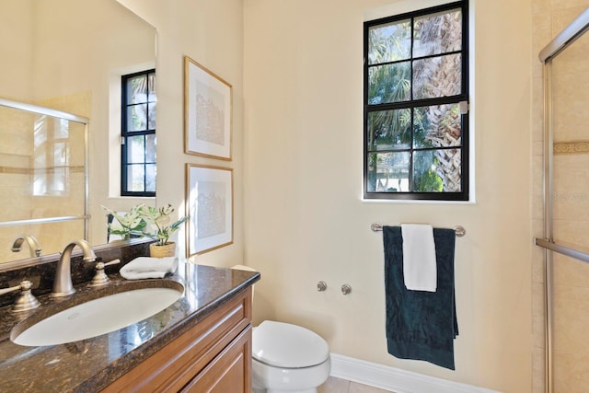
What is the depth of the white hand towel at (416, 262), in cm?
151.4
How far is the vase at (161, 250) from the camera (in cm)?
117.0
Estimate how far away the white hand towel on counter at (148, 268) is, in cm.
99.5
